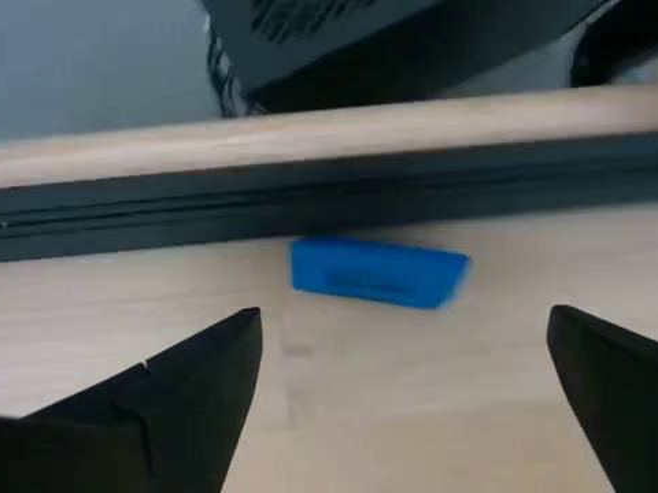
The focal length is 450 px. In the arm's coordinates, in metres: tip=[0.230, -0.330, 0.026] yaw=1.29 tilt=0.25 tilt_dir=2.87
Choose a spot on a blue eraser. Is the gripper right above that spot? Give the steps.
Blue eraser: at (380, 271)
Where the gripper would land: (395, 300)
Gap right in the image ≈ -0.005 m
Gap up in the image ≈ 0.010 m
Image right, in the arm's axes = (cos(yaw), sin(yaw)) = (cos(1.29), sin(1.29)) = (0.277, 0.961)
Image up, in the arm's axes = (-sin(yaw), cos(yaw)) = (-0.961, 0.277)
Move = gap right × image right + gap up × image up = -0.005 × (0.277, 0.961) + 0.010 × (-0.961, 0.277) = (-0.011, -0.002) m
Goal = tip + move = (0.230, -0.330) + (-0.011, -0.002) = (0.219, -0.332) m
Length of the move = √((-0.011)² + (-0.002)²) = 0.011 m
Lined up (within 0.02 m)? 0.011 < 0.02, so yes
